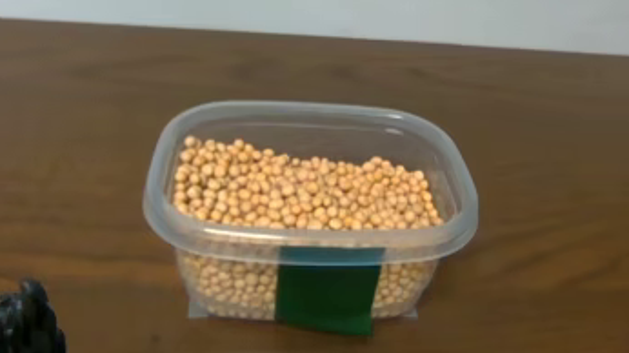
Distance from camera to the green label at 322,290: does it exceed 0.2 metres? Yes
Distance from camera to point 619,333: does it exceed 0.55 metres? No
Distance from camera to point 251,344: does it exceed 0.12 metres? Yes
